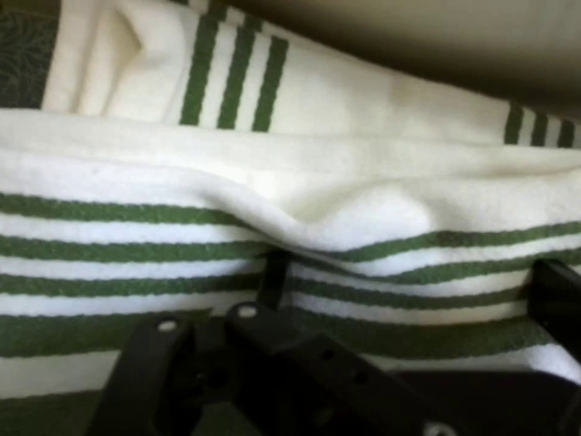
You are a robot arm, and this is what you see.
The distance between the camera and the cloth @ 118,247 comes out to 14 centimetres.
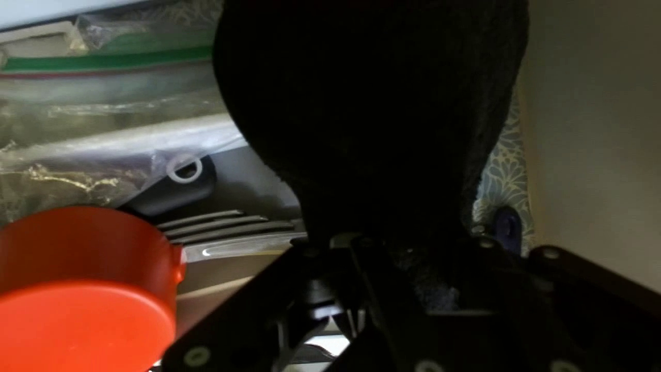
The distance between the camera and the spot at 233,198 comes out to 21 centimetres.
